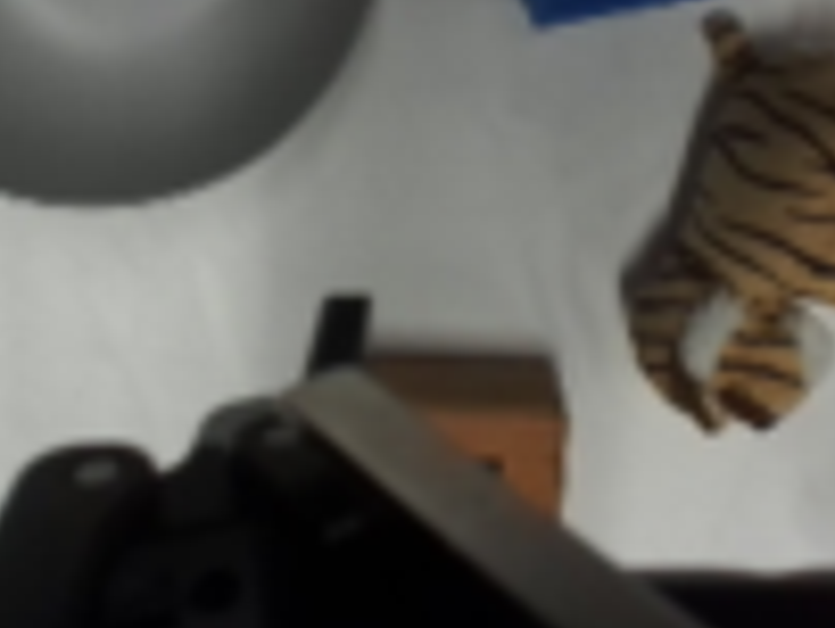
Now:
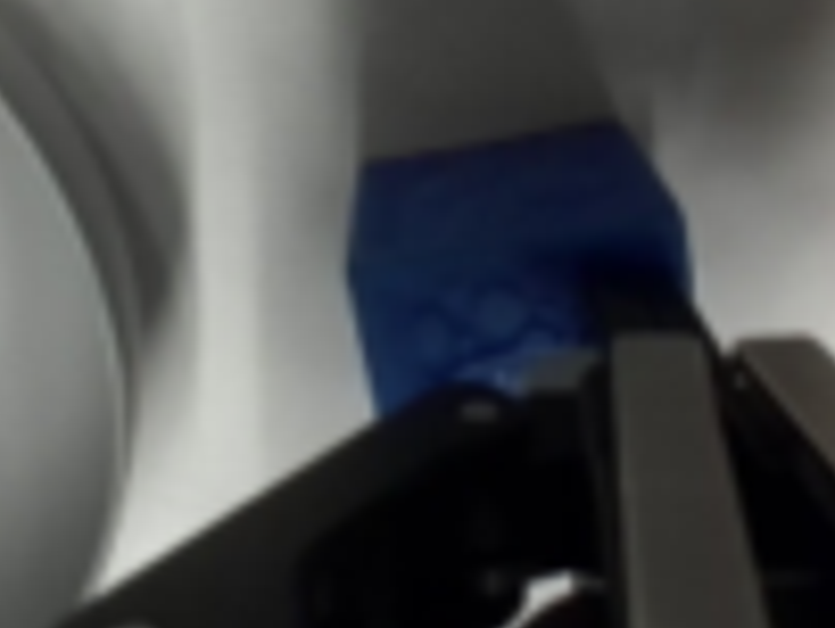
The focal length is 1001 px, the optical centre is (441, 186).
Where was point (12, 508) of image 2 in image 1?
[272, 47]
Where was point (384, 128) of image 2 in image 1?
out of view
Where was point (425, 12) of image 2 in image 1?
out of view
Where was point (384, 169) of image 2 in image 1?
out of view
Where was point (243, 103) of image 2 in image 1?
out of view
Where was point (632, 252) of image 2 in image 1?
out of view
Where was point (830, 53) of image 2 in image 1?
out of view
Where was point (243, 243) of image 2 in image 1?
out of view
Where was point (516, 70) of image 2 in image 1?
out of view
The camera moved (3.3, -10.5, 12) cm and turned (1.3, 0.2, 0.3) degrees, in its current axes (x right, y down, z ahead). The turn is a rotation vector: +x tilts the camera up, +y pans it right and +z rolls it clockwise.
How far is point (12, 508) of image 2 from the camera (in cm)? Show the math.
Match in image 1: (272, 47)
Lens distortion: small
With the camera's turn undone = (272, 47) rotated by (-1.3, -0.2, -0.3) degrees = (268, 71)
Disparity in y = 71 - 508 = -437 px
Pixels from centre = 71 - 186 = -115 px
Depth = (focal length × move down - pixels from centre × move ahead) / disparity = (1001 × (-10.5) - (-115) × 12) / (-437) = (-10510.5 - (-1380)) / (-437) = -9130.5 / (-437) = 20.9 cm
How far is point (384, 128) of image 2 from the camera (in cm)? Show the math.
Match in image 1: out of view, so can't triangulate
Estimated depth ≈ 20.9 cm
